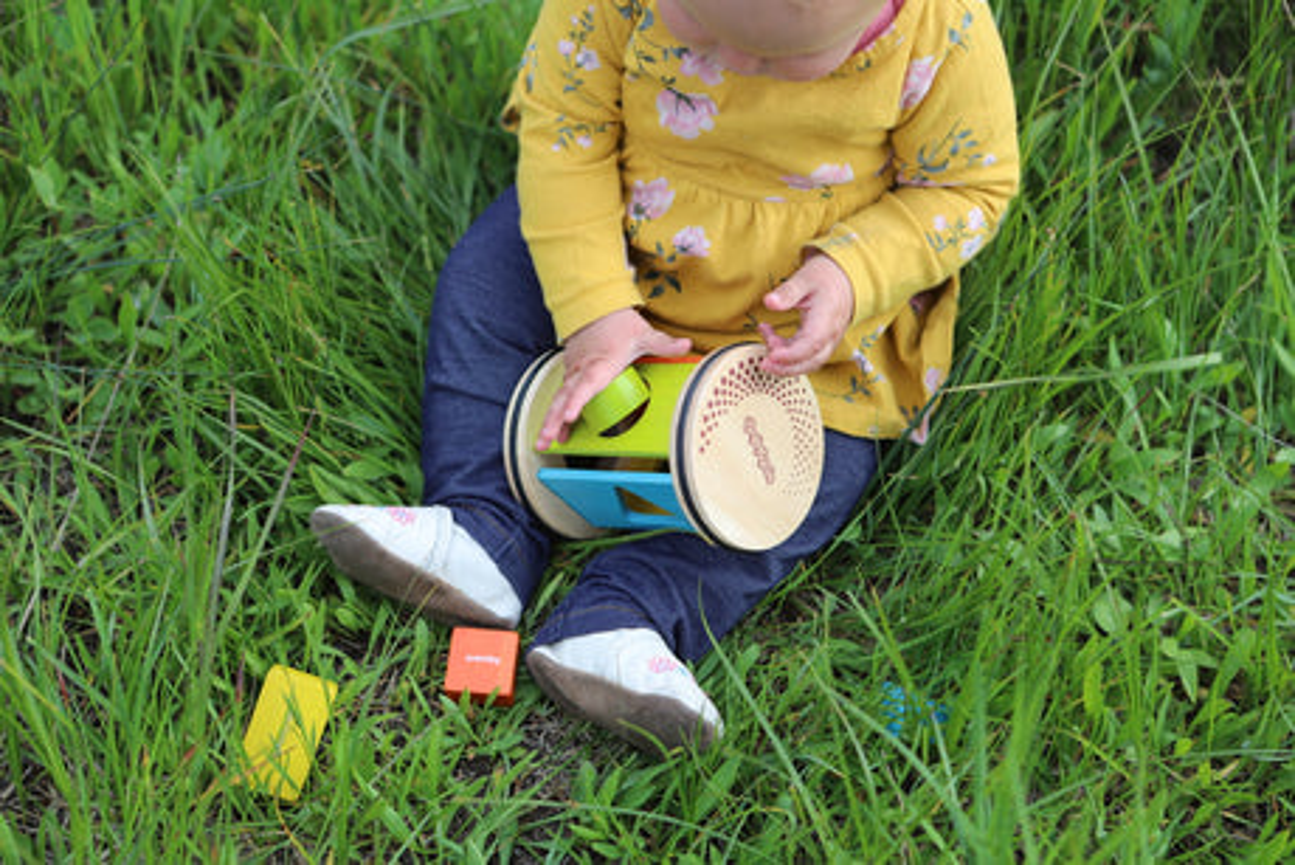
Give me the range from the camera to the wooden toy lid at pixel x=747, y=449.
1045 mm
I'm about to grab the white sneaker at pixel x=418, y=562. How wide is it?
58 mm
length the yellow wooden block at pixel x=285, y=731 please
66 mm
Which would be longer on a tape measure, the wooden toy drum or the white sneaker at pixel x=418, y=562?
the wooden toy drum
